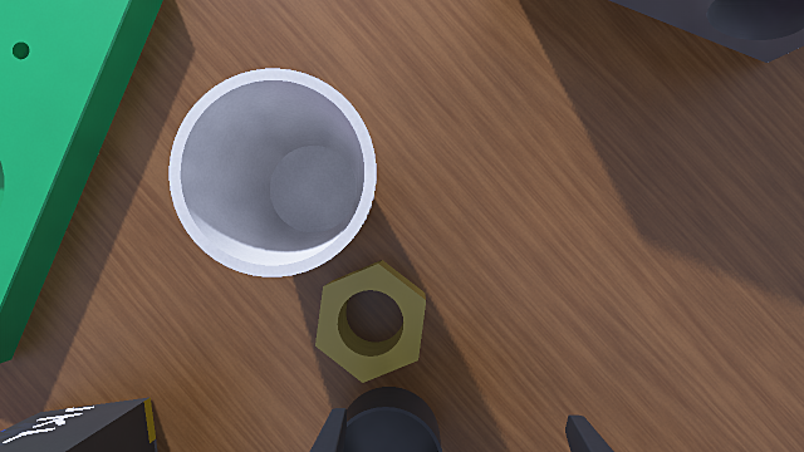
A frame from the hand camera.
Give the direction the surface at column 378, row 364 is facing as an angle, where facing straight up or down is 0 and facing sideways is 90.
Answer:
approximately 0 deg
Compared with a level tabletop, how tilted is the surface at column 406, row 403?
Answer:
approximately 90 deg
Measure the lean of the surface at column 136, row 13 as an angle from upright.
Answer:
approximately 0 deg
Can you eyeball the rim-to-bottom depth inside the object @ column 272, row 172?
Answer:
approximately 4.3 centimeters
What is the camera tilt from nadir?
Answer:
approximately 2 deg
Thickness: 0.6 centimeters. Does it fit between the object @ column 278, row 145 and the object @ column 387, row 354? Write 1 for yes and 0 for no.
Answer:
1
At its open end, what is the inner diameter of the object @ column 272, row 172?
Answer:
approximately 4.4 centimeters
